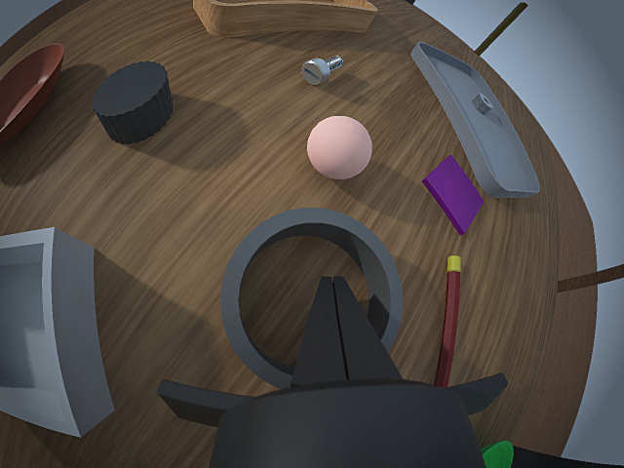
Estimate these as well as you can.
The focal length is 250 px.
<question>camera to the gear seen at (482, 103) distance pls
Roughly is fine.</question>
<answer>252mm</answer>
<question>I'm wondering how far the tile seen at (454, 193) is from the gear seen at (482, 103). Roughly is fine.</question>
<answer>195mm</answer>
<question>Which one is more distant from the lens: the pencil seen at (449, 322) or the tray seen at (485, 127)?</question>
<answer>the tray</answer>
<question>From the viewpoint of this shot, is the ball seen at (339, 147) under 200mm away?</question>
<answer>yes</answer>
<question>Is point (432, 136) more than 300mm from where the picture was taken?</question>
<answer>no</answer>
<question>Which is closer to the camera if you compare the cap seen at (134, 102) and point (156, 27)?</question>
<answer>the cap seen at (134, 102)</answer>
